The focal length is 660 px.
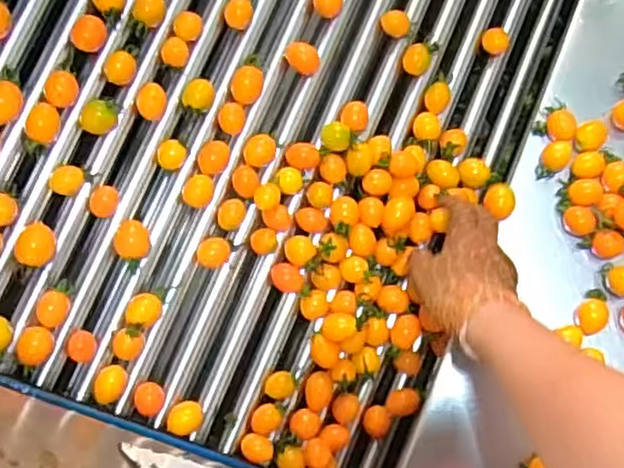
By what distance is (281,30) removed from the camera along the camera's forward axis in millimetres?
567

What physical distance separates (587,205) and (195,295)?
0.329m

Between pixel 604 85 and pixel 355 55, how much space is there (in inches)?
8.56

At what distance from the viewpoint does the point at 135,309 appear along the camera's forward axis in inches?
20.30

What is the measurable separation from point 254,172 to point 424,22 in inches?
8.43

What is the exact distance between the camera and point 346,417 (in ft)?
1.879

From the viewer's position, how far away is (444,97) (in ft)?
1.967

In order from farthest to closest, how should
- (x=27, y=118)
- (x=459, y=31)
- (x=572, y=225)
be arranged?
(x=459, y=31), (x=572, y=225), (x=27, y=118)

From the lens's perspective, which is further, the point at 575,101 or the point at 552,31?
the point at 552,31

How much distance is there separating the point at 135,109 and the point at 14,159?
0.318ft

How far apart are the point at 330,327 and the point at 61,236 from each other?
226mm

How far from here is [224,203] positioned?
0.545 m

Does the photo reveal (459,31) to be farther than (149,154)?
Yes

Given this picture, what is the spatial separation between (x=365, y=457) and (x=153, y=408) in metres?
0.198

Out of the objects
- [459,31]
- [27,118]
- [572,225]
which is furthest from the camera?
[459,31]

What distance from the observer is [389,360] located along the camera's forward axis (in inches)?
22.94

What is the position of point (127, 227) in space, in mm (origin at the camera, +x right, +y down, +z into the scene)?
(-143, -5, 516)

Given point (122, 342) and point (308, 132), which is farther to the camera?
point (308, 132)

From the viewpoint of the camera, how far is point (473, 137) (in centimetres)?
62.1

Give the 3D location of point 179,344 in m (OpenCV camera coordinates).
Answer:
(-0.108, 0.091, 0.544)

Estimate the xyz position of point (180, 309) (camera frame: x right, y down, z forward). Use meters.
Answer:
(-0.108, 0.062, 0.544)

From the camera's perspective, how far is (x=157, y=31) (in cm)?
52.8

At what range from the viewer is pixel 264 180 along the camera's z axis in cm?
55.6
